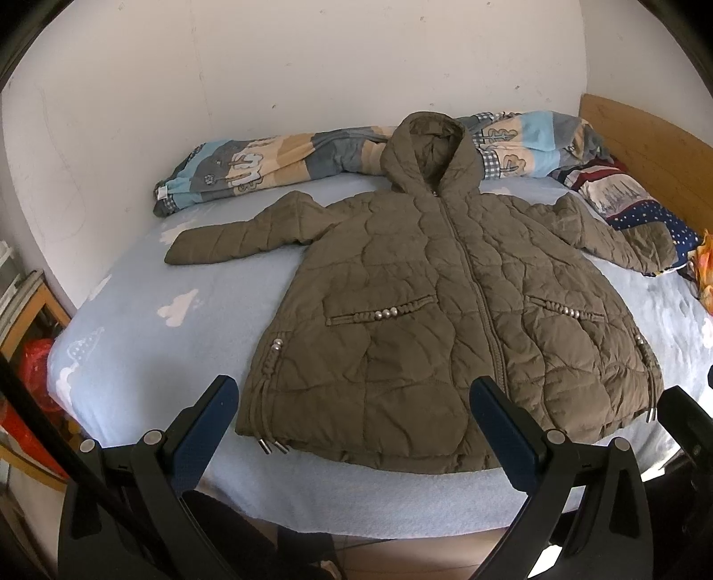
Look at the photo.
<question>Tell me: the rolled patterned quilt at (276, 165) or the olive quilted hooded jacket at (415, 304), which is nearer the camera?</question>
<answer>The olive quilted hooded jacket is the nearer one.</answer>
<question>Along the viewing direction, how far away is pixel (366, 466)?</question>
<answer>Somewhere near 22.1 cm.</answer>
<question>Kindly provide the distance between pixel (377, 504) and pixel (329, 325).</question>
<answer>They're about 20.8 cm apart.</answer>
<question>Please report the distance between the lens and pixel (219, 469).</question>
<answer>I'd estimate 23.4 cm.</answer>
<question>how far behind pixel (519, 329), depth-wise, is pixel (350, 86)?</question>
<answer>Depth difference is 68.1 cm.</answer>
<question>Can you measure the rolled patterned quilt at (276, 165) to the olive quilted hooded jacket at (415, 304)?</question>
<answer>approx 70.1 cm</answer>
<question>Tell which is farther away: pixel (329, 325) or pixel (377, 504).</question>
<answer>pixel (329, 325)</answer>
